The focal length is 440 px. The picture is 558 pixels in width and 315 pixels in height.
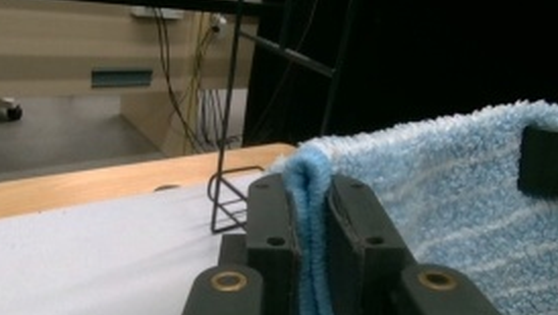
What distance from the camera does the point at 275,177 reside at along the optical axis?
110 mm

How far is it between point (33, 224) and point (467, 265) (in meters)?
0.354

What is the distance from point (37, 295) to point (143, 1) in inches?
36.60

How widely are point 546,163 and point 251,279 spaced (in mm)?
137

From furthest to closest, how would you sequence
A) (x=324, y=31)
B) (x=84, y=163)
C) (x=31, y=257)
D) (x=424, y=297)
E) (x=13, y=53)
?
(x=84, y=163)
(x=324, y=31)
(x=13, y=53)
(x=31, y=257)
(x=424, y=297)

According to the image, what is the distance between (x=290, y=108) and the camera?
1540 millimetres

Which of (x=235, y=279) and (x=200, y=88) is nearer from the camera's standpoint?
(x=235, y=279)

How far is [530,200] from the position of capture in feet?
0.552

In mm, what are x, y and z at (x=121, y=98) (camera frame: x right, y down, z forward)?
(-763, -283, 2123)

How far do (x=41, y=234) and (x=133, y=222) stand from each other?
0.079 m

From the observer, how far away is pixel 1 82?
1262 mm

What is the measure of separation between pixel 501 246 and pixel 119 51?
1465 mm

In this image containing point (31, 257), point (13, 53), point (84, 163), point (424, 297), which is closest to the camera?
point (424, 297)

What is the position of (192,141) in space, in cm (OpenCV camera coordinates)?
(-34.8, -6.3, 176.7)

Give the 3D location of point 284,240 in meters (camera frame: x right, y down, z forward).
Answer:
(0.001, 0.015, 0.081)

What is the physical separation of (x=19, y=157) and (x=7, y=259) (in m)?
1.467

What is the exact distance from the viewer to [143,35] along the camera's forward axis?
4.829ft

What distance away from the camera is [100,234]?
0.384 metres

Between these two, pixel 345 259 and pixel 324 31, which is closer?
pixel 345 259

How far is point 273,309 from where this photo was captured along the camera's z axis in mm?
79

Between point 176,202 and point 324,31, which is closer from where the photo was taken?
point 176,202

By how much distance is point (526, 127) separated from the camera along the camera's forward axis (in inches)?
6.48

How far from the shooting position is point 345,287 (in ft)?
0.274
